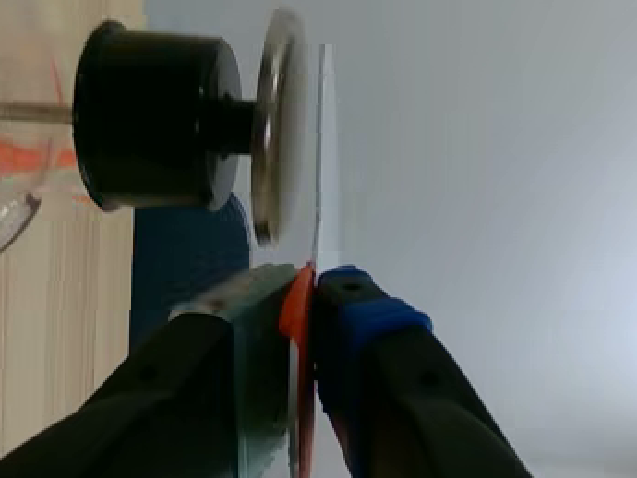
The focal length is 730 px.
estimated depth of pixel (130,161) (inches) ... 5.7
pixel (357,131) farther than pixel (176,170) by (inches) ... 45.2
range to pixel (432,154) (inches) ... 52.1
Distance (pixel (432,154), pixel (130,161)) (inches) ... 47.8
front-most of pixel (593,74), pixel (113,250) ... pixel (113,250)
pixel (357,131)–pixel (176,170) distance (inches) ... 45.9
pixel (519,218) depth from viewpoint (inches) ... 57.5
